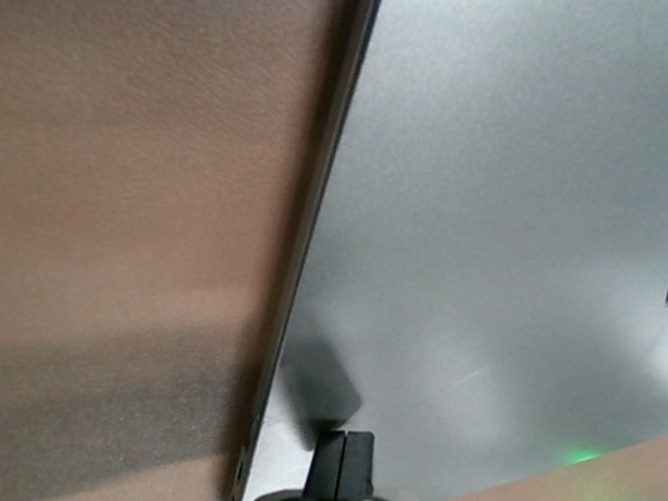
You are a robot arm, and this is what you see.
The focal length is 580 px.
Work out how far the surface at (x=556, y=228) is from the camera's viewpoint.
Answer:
158 mm
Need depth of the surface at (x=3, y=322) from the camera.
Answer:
116 mm
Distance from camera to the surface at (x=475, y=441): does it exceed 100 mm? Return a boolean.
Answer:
true
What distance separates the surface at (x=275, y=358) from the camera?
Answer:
143 mm
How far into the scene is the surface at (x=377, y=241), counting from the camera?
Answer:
134 mm
